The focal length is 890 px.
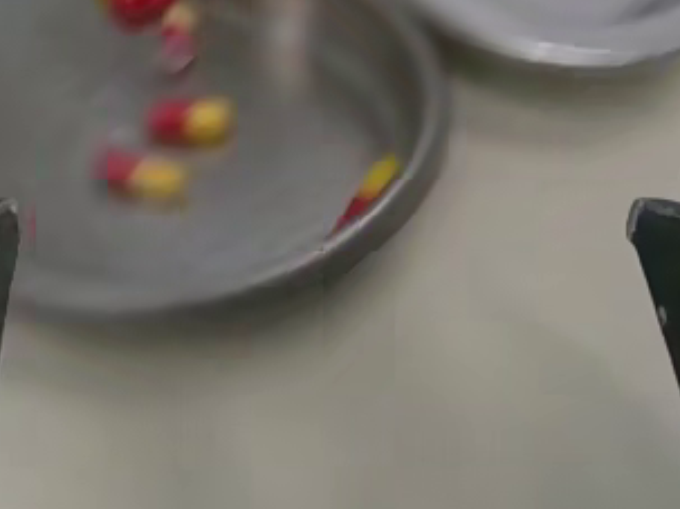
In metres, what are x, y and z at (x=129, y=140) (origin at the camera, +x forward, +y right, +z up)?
(0.182, -0.044, 0.024)

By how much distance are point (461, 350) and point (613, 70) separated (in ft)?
0.244

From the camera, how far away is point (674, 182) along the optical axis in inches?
7.61

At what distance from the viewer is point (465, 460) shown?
5.68 inches

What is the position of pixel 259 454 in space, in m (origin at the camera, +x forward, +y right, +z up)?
(0.145, -0.013, -0.031)

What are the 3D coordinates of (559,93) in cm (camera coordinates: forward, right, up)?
(20.9, 5.1, 3.8)

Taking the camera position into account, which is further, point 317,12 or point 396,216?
point 317,12

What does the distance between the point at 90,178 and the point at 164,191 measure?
16mm

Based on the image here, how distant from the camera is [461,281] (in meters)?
0.170

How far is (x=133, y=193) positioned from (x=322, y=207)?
3.8 centimetres

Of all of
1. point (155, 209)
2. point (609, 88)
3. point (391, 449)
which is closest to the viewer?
point (391, 449)

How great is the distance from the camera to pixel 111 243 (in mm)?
164

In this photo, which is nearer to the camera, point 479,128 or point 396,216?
point 396,216

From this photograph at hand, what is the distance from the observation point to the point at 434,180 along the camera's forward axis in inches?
6.92

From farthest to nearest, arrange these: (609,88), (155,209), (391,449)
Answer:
(609,88) → (155,209) → (391,449)

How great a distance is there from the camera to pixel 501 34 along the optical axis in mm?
194

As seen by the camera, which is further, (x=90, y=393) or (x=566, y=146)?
(x=566, y=146)

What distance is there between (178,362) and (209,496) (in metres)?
0.028

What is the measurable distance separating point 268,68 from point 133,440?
9.0 centimetres

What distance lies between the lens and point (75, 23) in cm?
19.8

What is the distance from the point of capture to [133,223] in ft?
0.552

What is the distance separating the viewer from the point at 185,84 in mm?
191
